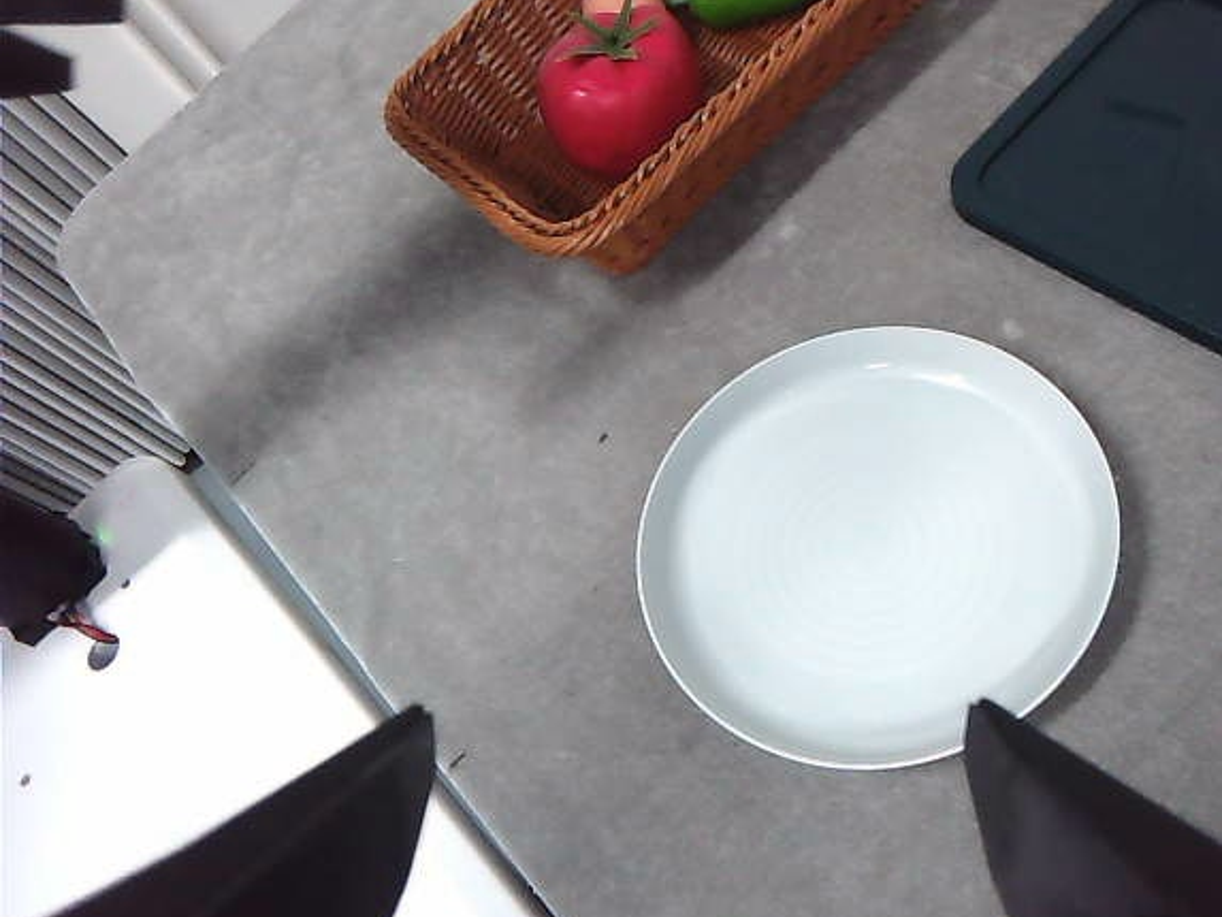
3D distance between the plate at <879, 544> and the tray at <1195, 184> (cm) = 20.4
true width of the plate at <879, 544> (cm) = 18.6
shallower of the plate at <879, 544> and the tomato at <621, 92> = plate
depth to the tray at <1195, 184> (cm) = 40.5
